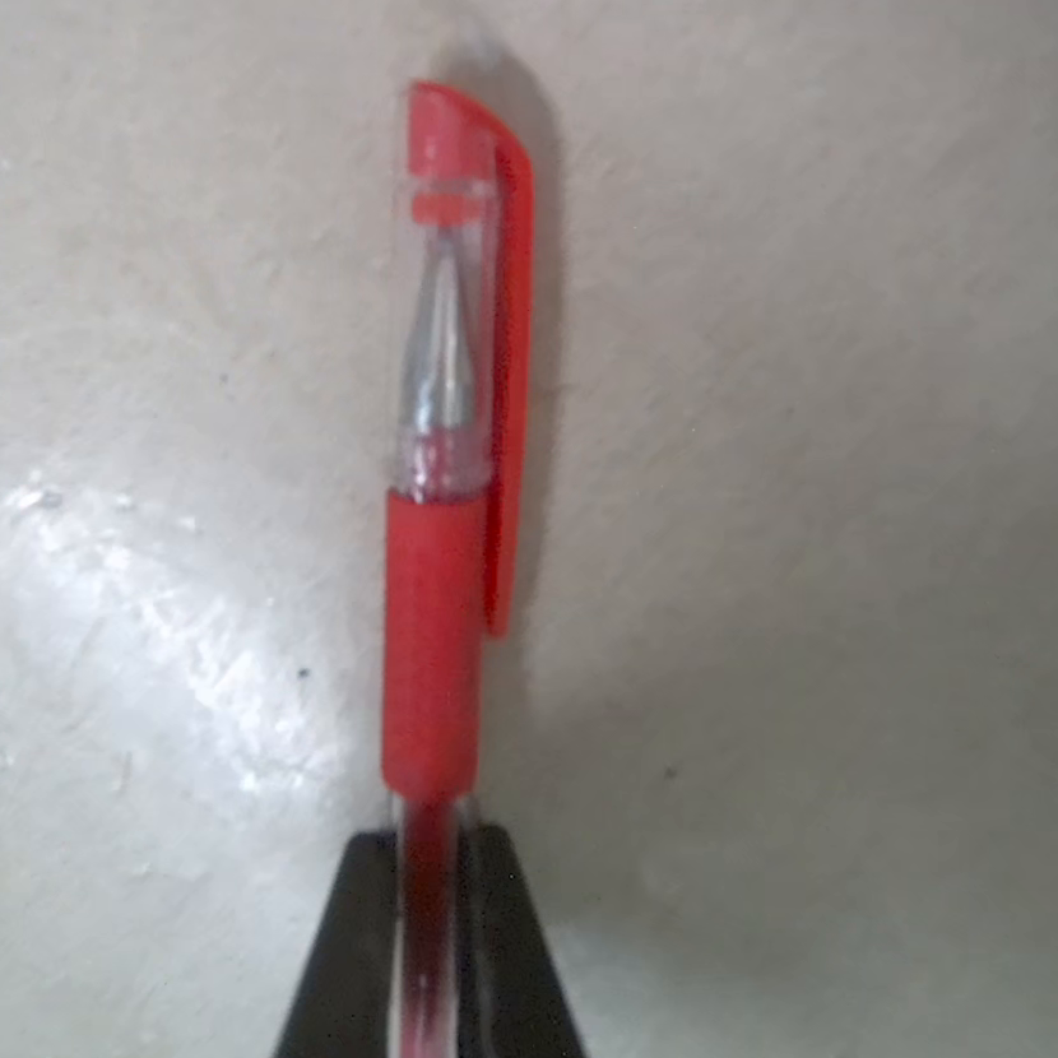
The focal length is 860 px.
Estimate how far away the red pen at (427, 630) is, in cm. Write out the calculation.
Physical size ≈ 1.3 cm
Edges: (386, 628), (500, 634)
Apparent size = √((500 − 386)² + (634 − 628)²) = 114 px
Distance from the camera = focal length × physical size ÷ apparent size = 860 × 1.3 ÷ 114 = 9.8 cm
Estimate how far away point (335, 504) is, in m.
0.097
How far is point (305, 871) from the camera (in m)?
0.104
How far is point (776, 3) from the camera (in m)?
0.083
